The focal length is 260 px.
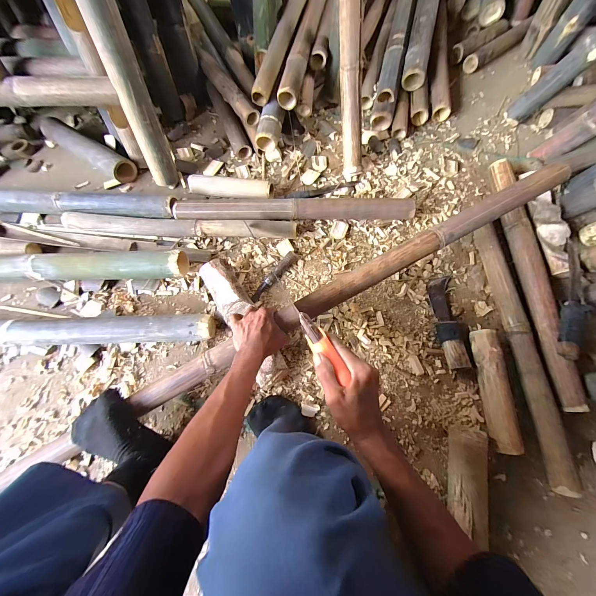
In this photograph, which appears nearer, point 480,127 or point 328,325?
point 328,325

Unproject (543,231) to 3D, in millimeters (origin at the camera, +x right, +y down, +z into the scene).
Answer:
(622, -168, 653)

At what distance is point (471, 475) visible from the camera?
0.480m

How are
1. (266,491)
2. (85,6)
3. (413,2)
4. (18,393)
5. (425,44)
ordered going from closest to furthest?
(266,491) → (85,6) → (18,393) → (425,44) → (413,2)

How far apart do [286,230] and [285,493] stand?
62.2 centimetres

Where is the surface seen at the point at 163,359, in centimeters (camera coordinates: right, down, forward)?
(-33.2, 15.1, 63.4)

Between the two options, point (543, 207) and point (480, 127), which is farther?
point (480, 127)

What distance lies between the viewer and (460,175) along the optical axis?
30.18 inches

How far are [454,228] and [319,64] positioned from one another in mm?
663

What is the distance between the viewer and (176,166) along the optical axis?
78.5cm

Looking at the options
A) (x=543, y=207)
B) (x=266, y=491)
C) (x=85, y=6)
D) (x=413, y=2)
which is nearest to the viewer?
(x=266, y=491)

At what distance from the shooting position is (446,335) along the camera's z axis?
59.8 cm

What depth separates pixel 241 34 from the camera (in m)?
0.829

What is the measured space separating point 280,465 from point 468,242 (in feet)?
2.465

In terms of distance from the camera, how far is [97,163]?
2.480 ft

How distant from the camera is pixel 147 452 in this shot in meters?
0.471

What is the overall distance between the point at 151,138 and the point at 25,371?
664 mm

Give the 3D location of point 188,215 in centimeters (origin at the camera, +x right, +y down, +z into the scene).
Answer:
(-30.4, -23.0, 71.5)

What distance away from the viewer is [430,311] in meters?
0.645

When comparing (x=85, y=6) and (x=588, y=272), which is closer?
(x=85, y=6)

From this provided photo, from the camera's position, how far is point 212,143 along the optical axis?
2.807 ft

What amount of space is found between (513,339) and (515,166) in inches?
20.02

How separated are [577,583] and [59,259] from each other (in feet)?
4.100
